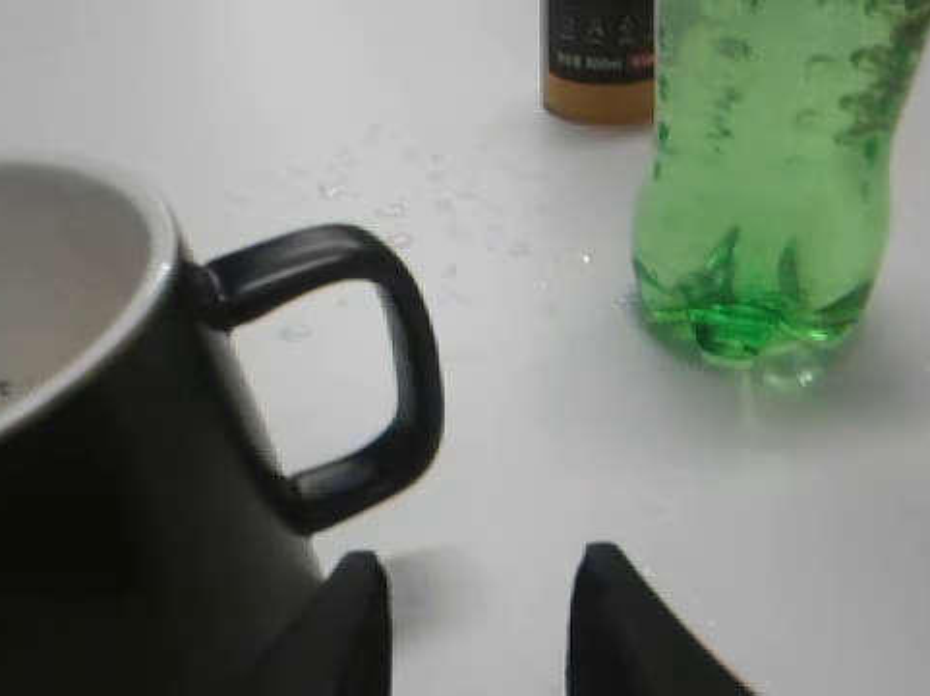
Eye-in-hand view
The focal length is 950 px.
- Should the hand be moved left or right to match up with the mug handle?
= left
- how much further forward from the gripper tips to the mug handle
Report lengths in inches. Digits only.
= 1.1
